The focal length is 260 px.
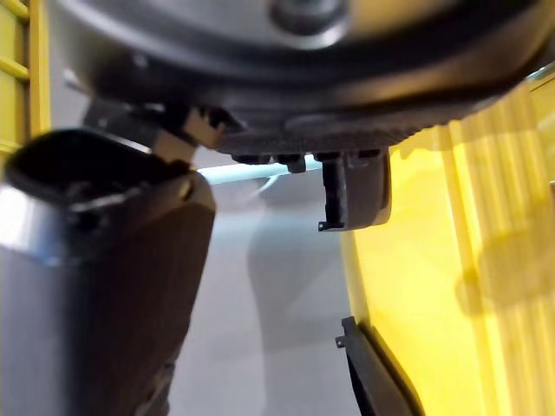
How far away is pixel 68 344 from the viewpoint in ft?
0.141

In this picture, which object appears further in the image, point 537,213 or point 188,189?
point 537,213

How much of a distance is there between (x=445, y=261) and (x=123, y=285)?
0.649 feet

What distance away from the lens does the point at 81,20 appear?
0.135ft

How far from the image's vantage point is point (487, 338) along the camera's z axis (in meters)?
0.154

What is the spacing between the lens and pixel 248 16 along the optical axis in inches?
1.64

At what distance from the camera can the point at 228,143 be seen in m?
0.074

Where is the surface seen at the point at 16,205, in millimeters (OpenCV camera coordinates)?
(-40, -1, 39)

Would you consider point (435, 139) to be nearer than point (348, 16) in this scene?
No

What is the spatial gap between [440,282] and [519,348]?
64 millimetres

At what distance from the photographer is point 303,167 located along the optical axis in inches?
4.83

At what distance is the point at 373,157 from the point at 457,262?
120 millimetres

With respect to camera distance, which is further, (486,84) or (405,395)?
(405,395)

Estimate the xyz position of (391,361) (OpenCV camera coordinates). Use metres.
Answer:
(0.121, 0.167, 0.298)

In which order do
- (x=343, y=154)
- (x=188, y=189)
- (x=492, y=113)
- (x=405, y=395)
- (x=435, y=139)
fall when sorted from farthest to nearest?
(x=405, y=395) → (x=435, y=139) → (x=492, y=113) → (x=343, y=154) → (x=188, y=189)

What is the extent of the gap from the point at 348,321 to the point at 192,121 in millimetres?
410

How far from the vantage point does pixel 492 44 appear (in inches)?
1.75

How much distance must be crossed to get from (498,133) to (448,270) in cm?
9.5

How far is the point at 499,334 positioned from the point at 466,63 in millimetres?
162

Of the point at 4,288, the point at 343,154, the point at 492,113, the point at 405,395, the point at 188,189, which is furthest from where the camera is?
the point at 405,395

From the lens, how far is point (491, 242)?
0.144 metres

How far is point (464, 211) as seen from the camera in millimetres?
160

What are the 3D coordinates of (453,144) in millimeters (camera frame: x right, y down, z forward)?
(103, -43, 162)
